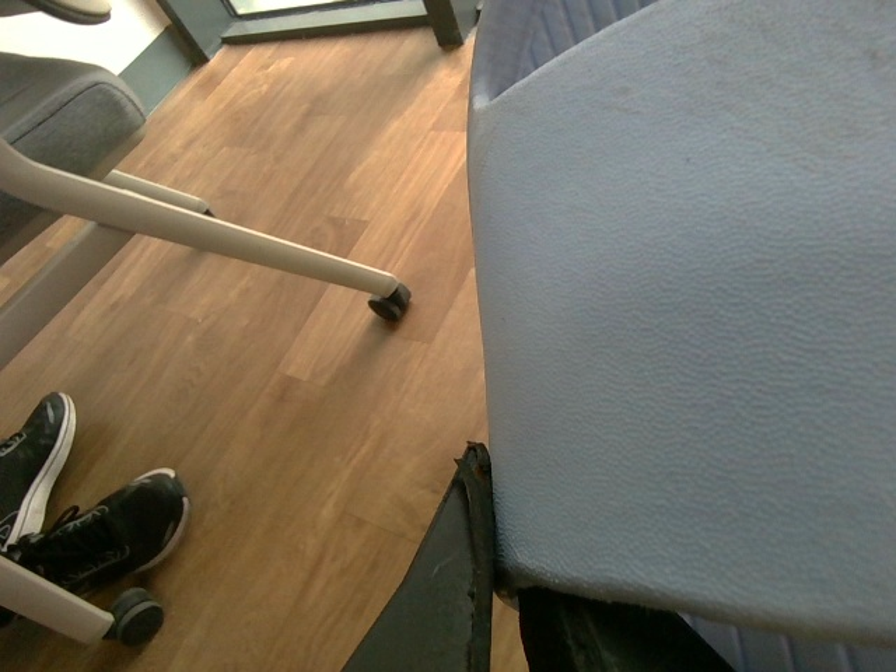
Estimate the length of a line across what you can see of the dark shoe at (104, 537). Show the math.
True size ≈ 8.4 cm
Endpoints: (92, 510), (121, 575)
Size in the image = √((121 − 92)² + (575 − 510)²) = 71 px
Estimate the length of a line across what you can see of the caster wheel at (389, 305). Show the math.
True size ≈ 5.0 cm
Endpoints: (376, 312), (410, 296)
Size in the image = √((410 − 376)² + (312 − 296)²) = 38 px
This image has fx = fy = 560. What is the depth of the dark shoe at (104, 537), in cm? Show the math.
Depth = focal length × true size ÷ size in the image = 560 × 8.4 ÷ 71 = 66.3 cm
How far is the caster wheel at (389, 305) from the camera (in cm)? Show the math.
Depth = focal length × true size ÷ size in the image = 560 × 5.0 ÷ 38 = 73.7 cm
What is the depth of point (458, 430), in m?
0.627
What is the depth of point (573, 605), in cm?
6.2
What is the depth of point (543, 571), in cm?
6.5
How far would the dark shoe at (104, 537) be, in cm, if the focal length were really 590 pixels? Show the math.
Depth = focal length × true size ÷ size in the image = 590 × 8.4 ÷ 71 = 69.8 cm
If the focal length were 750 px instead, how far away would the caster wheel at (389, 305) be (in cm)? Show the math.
Depth = focal length × true size ÷ size in the image = 750 × 5.0 ÷ 38 = 98.7 cm
